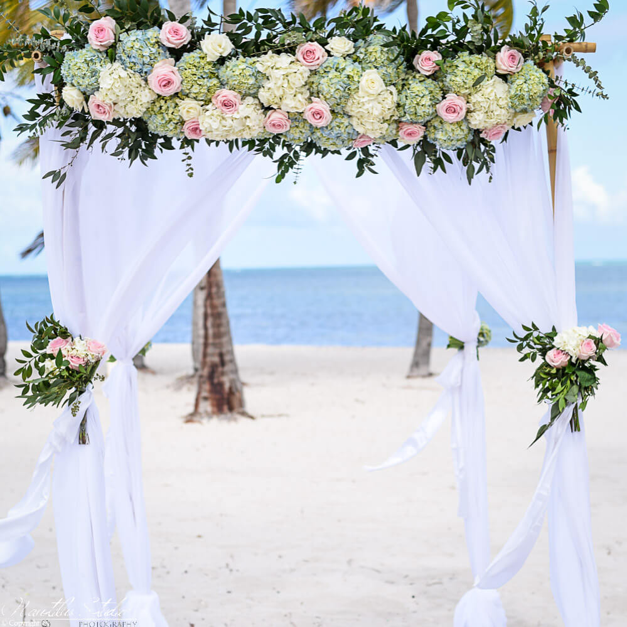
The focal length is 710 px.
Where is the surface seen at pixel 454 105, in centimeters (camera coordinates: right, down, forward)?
(48, -71, 243)

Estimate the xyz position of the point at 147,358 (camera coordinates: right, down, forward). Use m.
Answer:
(-2.90, 0.78, 12.45)

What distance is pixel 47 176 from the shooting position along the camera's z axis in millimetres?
2646

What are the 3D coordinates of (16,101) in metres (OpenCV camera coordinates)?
(-3.78, -2.69, 9.07)

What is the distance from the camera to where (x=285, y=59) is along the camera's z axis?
2410 mm

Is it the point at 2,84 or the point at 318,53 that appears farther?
the point at 2,84

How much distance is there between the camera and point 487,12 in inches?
99.6

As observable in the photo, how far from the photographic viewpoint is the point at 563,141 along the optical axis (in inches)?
106

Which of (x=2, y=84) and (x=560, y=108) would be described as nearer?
(x=560, y=108)

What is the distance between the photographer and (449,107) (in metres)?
2.44

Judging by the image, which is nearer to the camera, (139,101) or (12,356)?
(139,101)

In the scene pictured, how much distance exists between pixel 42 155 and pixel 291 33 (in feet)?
3.45

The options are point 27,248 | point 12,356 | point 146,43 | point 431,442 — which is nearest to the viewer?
point 146,43

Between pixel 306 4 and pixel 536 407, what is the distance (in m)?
5.57

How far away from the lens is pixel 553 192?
2.74 m

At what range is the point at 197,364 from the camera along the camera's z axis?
883 cm

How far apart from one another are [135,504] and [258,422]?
164 inches

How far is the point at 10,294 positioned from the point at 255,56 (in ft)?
135

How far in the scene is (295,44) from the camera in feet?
8.07

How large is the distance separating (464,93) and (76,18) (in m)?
1.39

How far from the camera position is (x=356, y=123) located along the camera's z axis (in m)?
2.48

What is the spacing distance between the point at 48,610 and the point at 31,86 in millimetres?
7220

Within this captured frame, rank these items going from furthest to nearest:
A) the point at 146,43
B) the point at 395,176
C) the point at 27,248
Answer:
the point at 27,248
the point at 395,176
the point at 146,43
